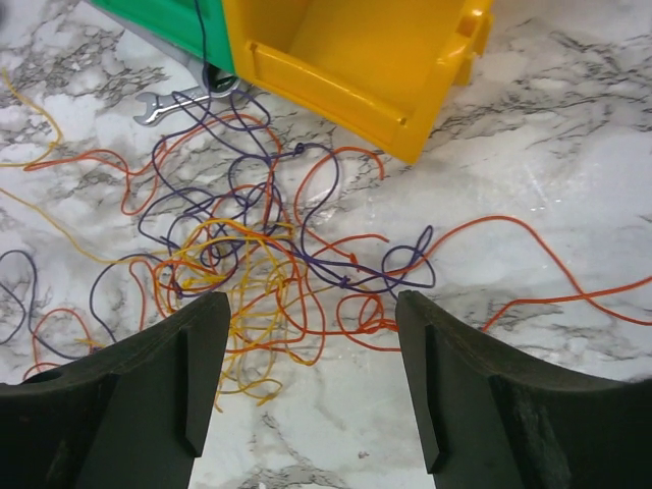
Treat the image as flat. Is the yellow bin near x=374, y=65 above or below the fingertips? Above
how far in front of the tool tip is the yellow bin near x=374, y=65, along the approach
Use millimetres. 156mm
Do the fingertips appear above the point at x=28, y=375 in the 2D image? Yes
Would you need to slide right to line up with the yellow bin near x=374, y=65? Yes
